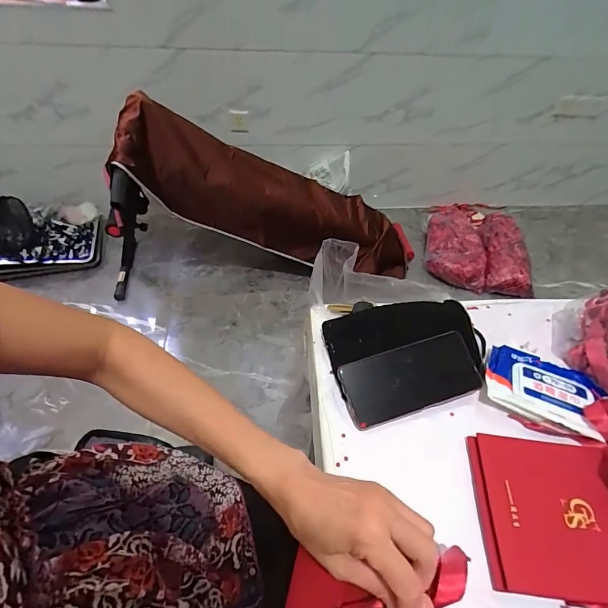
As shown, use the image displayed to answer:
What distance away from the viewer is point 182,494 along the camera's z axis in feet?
1.455

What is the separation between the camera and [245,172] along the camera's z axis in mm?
1345

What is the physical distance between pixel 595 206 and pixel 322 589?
250.9 cm

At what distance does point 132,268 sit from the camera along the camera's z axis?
5.470ft

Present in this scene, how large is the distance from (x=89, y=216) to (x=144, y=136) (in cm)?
70.6

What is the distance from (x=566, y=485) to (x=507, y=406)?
3.62 inches

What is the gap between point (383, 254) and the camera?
1733 millimetres

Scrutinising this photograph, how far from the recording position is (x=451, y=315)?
47.5 centimetres

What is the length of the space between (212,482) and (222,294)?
1.217m

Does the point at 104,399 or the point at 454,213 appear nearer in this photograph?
the point at 104,399

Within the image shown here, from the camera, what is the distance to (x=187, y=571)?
40.9 centimetres

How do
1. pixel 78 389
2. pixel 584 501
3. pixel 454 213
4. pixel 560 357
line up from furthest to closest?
pixel 454 213
pixel 78 389
pixel 560 357
pixel 584 501

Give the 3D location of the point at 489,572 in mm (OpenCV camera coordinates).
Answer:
(174, 252, 339)

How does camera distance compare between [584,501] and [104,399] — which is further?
[104,399]

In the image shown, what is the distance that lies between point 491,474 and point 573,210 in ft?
7.327

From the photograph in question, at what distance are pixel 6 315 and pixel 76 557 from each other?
0.759ft

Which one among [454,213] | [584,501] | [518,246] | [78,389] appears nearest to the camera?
[584,501]

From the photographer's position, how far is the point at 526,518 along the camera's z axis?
14.06 inches

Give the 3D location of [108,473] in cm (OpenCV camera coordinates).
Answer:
(-23.3, 20.2, 43.0)

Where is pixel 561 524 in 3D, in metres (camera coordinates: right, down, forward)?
(0.254, 0.217, 0.356)

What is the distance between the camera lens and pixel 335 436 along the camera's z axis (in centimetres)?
41.6

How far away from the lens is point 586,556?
34.0cm

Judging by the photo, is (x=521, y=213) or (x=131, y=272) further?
(x=521, y=213)
